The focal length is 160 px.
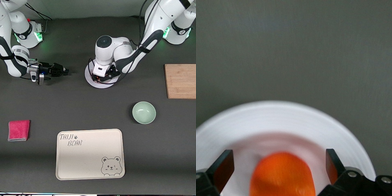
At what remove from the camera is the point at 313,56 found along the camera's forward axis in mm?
180

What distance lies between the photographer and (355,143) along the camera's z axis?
0.167m

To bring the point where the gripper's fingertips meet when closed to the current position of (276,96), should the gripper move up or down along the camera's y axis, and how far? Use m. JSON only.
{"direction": "up", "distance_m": 0.065}

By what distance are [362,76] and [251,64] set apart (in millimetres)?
127

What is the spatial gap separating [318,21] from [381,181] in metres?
0.160

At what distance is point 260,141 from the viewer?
6.83 inches

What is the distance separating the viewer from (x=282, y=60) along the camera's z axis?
179 mm

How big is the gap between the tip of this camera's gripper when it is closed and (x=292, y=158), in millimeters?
13

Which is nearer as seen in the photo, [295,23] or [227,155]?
[227,155]

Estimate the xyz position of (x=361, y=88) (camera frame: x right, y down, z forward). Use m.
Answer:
(0.079, -0.011, 0.186)

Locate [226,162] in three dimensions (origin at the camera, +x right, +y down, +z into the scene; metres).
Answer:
(-0.058, 0.056, 0.134)

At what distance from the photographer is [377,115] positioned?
190 mm

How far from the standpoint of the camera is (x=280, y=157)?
162 millimetres

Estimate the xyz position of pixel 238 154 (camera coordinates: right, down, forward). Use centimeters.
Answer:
(-6.2, 6.4, 17.5)

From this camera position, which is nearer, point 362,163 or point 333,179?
point 333,179

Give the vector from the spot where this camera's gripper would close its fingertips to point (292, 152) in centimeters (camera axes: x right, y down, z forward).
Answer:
(1.2, -0.2, 1.6)

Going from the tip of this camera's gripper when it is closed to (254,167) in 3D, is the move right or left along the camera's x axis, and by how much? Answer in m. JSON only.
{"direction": "left", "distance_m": 0.031}

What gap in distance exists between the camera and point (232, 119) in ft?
0.524

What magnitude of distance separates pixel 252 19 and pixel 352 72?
0.127 metres

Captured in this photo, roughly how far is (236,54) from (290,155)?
0.414ft

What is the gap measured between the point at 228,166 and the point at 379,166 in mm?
176

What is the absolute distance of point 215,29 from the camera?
171 millimetres

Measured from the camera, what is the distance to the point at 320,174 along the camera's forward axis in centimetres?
18.2

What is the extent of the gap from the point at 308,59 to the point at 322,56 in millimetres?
16

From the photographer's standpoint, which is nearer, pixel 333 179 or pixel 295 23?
pixel 333 179
